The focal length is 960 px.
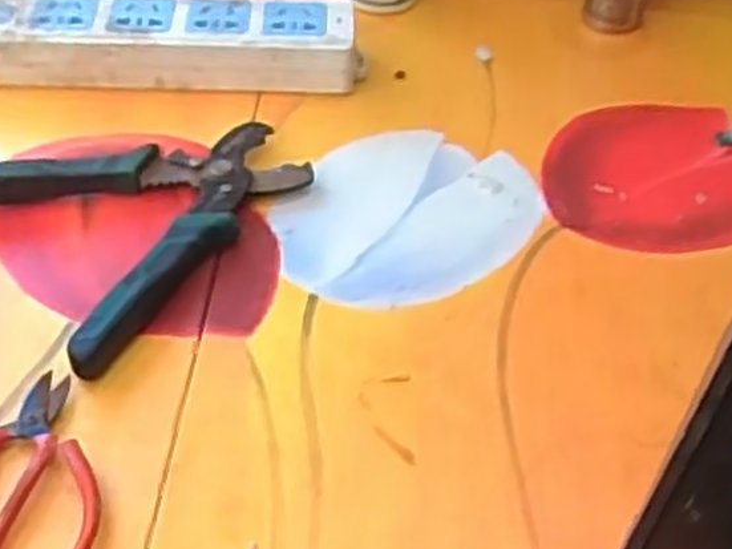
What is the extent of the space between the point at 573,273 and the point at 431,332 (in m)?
0.08

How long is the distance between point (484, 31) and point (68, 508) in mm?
391

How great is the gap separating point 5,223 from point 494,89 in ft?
0.92

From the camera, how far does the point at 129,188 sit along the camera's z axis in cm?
47.2

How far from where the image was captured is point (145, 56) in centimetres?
52.4

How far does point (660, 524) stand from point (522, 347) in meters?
0.14

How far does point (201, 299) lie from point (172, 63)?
0.524 ft

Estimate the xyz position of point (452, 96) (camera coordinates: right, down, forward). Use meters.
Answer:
(0.049, -0.099, 0.557)

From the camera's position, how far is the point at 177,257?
42.8 cm

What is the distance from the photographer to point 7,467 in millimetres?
359

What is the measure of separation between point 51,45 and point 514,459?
1.083 ft

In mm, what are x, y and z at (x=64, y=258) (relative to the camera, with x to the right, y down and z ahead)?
(-140, -7, 450)

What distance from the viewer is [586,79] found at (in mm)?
587

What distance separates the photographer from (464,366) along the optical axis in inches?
16.21

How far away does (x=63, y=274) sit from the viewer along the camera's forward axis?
442 millimetres

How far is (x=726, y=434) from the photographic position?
0.25 m

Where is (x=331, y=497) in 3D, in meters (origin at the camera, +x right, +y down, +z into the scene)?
(-0.013, 0.085, 0.358)

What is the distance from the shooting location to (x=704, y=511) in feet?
0.89
